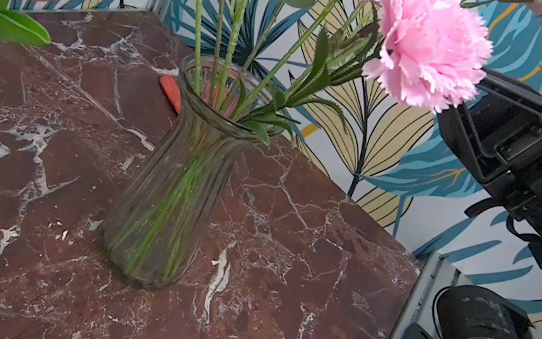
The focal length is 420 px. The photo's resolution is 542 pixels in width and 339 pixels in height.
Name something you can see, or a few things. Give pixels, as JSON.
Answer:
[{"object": "clear ribbed glass vase", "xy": [179, 180]}]

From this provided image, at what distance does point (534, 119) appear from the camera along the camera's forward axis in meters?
0.34

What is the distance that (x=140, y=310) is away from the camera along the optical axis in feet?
1.36

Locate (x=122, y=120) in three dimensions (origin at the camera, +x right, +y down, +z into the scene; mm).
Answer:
(-221, -68, 594)

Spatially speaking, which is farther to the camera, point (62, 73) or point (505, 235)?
point (505, 235)

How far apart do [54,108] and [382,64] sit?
47.2cm

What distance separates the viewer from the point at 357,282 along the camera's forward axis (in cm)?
65.3

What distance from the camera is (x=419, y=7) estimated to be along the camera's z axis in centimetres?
20.6

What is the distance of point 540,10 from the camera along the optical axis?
0.31 m

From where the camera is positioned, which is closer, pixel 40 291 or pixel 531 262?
pixel 40 291

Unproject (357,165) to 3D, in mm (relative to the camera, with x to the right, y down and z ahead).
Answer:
(148, -11, 855)

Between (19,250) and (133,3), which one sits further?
(133,3)

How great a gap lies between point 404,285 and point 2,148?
593 millimetres

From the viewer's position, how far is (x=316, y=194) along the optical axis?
74.9cm

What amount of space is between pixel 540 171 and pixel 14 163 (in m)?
0.48

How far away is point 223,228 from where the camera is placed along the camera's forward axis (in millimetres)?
566

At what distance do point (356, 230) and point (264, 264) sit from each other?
0.23 meters

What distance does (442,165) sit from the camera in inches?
31.19
